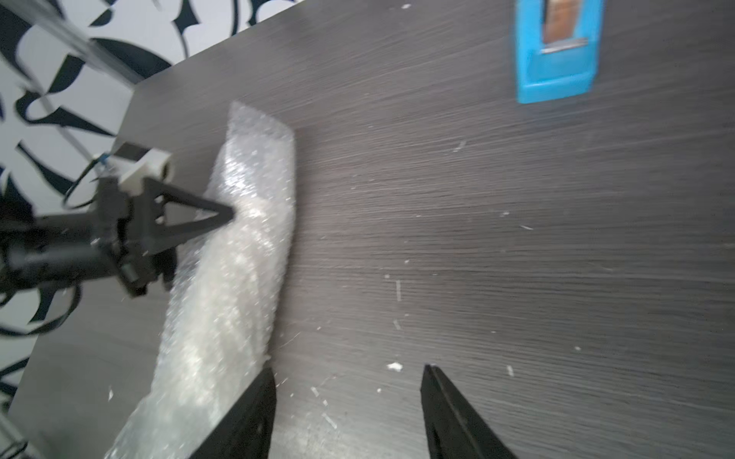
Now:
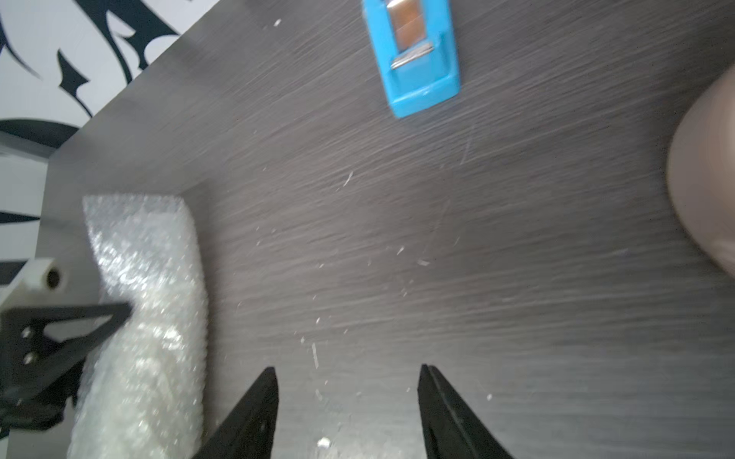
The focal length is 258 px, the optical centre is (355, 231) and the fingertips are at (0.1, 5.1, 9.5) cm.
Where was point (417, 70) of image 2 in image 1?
[560, 61]
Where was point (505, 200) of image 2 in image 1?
[621, 187]
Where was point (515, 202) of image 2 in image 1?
[633, 190]
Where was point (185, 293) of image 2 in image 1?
[282, 213]
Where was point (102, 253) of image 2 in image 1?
[232, 154]
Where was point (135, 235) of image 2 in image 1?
[259, 148]
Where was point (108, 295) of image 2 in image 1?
[220, 194]
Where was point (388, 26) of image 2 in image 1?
[538, 20]
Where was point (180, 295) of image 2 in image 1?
[277, 213]
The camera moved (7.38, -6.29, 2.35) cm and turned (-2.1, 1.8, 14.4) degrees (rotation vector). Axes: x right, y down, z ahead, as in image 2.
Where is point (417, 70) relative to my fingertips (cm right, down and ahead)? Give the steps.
Same point in image 1: (560, 61)
Lens distortion: small
Corrected for the turn = (560, 61) rotated by (2.1, -1.8, -14.4) degrees = (503, 6)
Parallax in x = 503 - 417 = 86 px
Pixels from centre = 503 - 355 = 148 px
Depth = (focal length * move right - pixels from centre * move ahead) / parallax = (258 * 7.38 - 148 * 2.35) / 86 = (1904.04 - 347.8) / 86 = 1556.24 / 86 = 18.1 cm
Right of the camera ≈ 4.4 cm
Down from the camera ≈ -10.6 cm
Offset = (right, down, depth) - fingertips = (4.4, -10.6, 18.1) - (0.1, 5.1, 9.5) = (4.3, -15.7, 8.6) cm
Between the fingers? no
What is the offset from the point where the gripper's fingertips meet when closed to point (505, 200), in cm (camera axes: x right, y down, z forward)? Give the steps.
Same point in image 1: (621, 187)
Lens distortion: small
Corrected for the turn = (621, 187) rotated by (2.1, -1.8, -14.4) degrees = (588, 116)
Parallax in y = 116 - 200 = -84 px
Pixels from centre = 116 - 231 = -115 px
Depth = (focal length * move down - pixels from centre * move ahead) / parallax = (258 * (-6.29) - (-115) * 2.35) / (-84) = (-1622.82 - (-270.25)) / (-84) = -1352.57 / (-84) = 16.1 cm
Right of the camera = (x - centre x) * depth / focal length = (505 - 355) * 16.1 / 258 = 9.4 cm
Down from the camera = (y - centre y) * depth / focal length = (200 - 231) * 16.1 / 258 = -1.9 cm
Offset = (right, down, depth) - fingertips = (9.4, -1.9, 16.1) - (0.1, 5.1, 9.5) = (9.3, -7.0, 6.6) cm
Between the fingers? no
